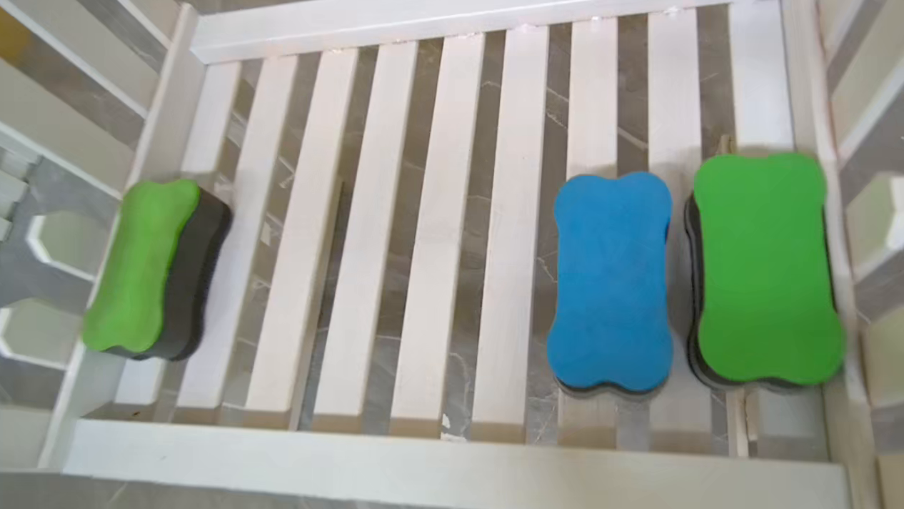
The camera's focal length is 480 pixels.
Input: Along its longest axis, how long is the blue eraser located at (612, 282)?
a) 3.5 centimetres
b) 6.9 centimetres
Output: b)
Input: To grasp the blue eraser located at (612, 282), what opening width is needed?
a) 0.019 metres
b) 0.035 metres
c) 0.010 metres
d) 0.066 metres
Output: b)
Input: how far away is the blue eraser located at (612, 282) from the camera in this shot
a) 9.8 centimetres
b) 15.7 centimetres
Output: b)
